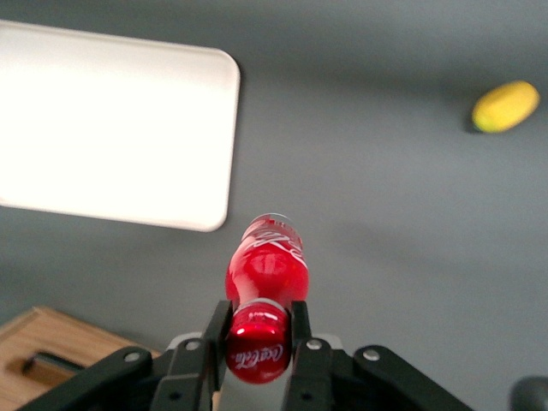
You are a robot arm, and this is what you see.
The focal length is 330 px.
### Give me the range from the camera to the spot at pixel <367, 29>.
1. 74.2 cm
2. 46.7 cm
2

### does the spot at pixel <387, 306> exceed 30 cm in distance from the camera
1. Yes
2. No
1

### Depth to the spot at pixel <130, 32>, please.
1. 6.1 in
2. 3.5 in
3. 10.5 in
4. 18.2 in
4

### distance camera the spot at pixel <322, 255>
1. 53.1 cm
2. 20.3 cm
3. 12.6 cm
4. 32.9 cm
1

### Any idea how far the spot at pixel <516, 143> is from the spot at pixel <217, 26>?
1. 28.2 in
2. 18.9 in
2

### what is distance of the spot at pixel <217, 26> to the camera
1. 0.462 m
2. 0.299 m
1

